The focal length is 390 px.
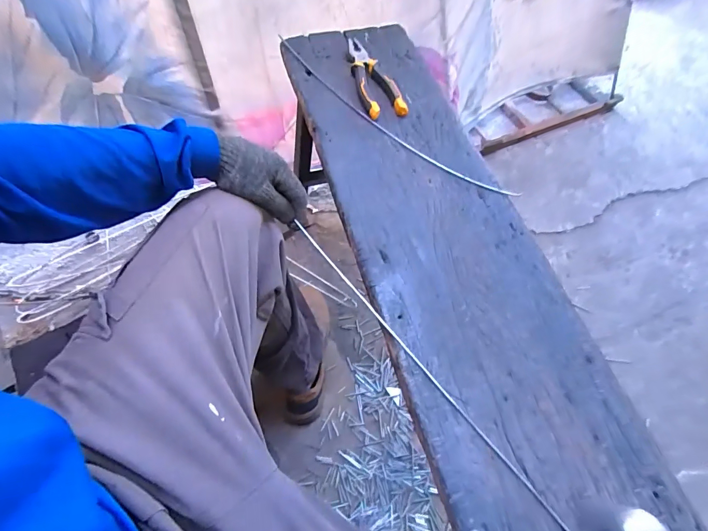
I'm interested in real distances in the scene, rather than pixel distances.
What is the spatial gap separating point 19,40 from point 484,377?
0.919m

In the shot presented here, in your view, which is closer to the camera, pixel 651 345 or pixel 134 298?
pixel 134 298

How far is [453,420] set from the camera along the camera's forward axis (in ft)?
1.411

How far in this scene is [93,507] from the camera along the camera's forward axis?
0.295 meters

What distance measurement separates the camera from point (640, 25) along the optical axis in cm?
154.7

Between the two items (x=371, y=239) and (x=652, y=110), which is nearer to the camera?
(x=371, y=239)

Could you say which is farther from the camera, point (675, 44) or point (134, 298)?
point (675, 44)

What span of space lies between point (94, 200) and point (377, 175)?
13.94 inches

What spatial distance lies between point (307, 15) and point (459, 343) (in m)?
0.801

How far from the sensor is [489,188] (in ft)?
1.941

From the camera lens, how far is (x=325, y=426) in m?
0.789

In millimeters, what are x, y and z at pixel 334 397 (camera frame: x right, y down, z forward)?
(-42, 278, 817)

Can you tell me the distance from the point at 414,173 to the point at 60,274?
0.842 m

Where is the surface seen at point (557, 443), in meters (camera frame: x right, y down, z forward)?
(0.224, 0.196, 0.427)

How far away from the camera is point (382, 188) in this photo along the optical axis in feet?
1.850

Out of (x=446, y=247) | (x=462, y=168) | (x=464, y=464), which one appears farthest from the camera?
(x=462, y=168)

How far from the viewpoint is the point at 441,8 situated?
91.5 cm

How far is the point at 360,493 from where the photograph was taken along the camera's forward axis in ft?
2.425

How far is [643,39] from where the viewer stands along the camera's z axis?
1499mm

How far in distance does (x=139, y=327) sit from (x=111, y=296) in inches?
1.88

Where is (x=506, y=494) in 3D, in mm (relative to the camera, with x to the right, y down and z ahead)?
(156, 235, 398)

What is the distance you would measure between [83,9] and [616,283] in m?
1.258

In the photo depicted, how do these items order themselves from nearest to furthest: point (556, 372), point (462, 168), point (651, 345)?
point (556, 372) → point (462, 168) → point (651, 345)
